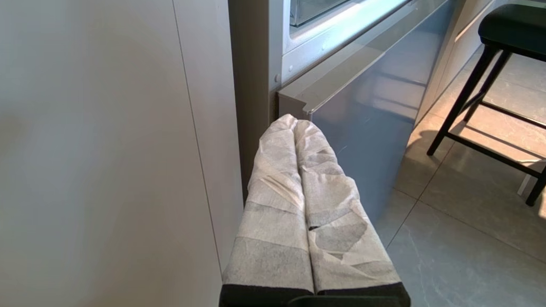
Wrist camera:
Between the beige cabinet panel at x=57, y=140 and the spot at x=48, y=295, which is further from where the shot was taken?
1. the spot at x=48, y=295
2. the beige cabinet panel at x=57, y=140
1.

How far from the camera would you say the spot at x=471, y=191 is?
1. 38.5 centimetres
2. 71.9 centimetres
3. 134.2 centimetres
3.

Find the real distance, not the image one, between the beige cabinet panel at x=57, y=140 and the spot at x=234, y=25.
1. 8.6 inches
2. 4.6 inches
1.

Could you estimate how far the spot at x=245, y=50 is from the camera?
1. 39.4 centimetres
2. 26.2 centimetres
1.

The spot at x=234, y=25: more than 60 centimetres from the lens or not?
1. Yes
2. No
2.

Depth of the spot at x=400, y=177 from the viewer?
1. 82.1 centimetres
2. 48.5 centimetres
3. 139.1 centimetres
3.

